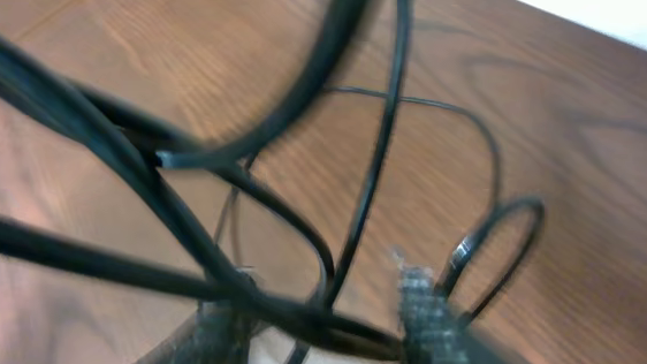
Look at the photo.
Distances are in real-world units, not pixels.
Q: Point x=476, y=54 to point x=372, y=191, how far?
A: Approximately 18.6 centimeters.
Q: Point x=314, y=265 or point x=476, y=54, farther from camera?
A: Point x=476, y=54.
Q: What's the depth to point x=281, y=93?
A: Approximately 42.2 centimeters.
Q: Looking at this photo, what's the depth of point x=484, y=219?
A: Approximately 30.8 centimeters.
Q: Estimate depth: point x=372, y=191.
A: Approximately 34.0 centimeters.
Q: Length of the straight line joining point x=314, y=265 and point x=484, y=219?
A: Approximately 14.6 centimeters.
